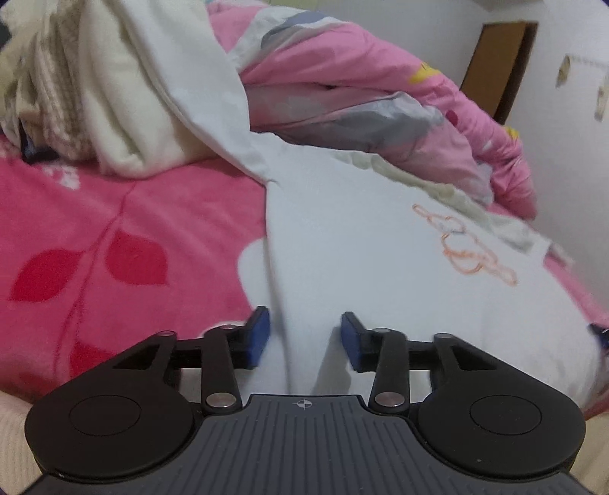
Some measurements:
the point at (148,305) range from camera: 13.3 cm.
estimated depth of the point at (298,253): 20.2 cm.
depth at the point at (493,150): 62.7 cm.
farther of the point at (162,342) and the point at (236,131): The point at (236,131).
